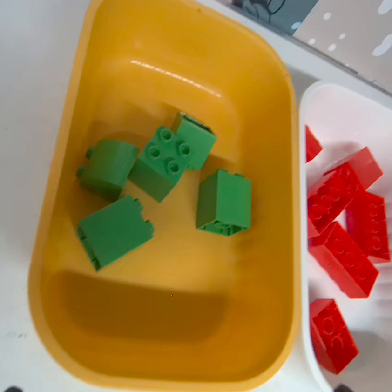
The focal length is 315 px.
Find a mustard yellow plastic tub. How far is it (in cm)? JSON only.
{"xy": [165, 70], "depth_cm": 27.6}
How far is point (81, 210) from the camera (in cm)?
22.8
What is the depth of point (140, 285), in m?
0.233
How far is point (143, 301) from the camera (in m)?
0.230
